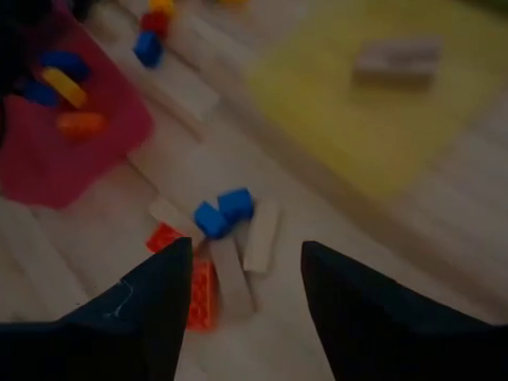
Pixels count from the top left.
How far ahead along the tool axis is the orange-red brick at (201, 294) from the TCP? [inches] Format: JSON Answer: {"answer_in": 6.9}
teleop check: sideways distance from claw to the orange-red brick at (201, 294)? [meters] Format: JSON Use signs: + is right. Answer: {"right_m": -0.027}
